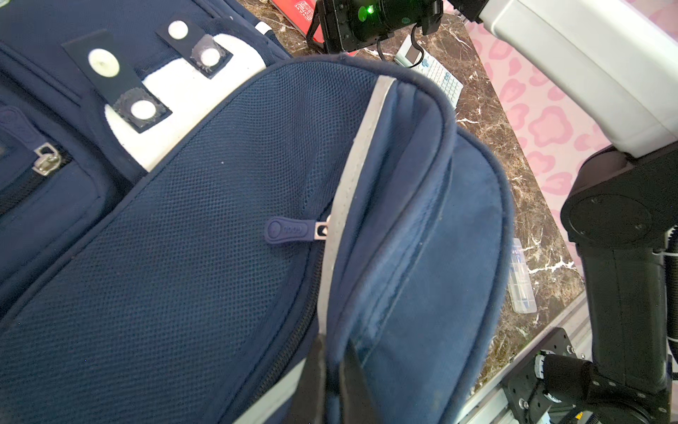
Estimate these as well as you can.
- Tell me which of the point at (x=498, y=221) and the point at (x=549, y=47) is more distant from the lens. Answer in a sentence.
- Of the point at (x=498, y=221) and the point at (x=549, y=47), the one sitting further away is the point at (x=549, y=47).
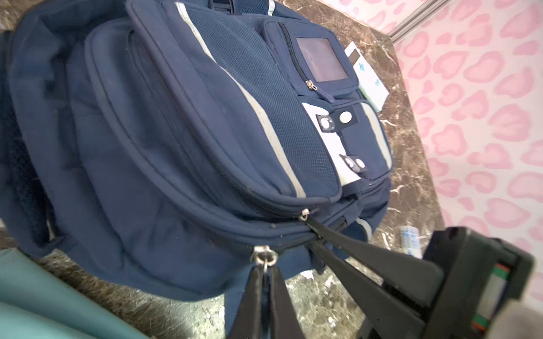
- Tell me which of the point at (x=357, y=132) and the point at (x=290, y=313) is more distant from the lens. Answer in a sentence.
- Of the point at (x=357, y=132) and the point at (x=290, y=313), the one sitting further away is the point at (x=357, y=132).
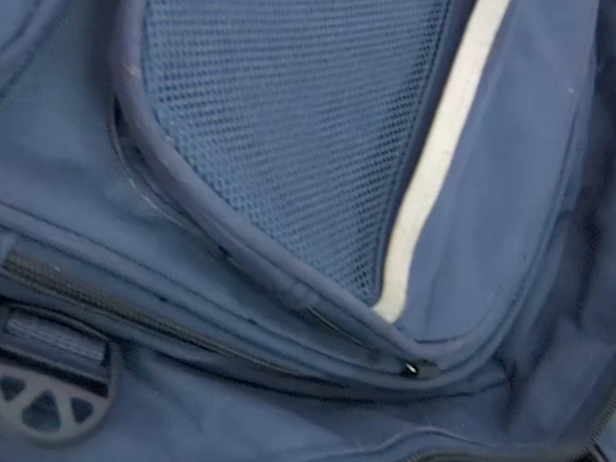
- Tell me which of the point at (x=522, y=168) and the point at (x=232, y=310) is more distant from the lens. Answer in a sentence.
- Of the point at (x=522, y=168) and the point at (x=232, y=310), the one sitting further away is the point at (x=522, y=168).
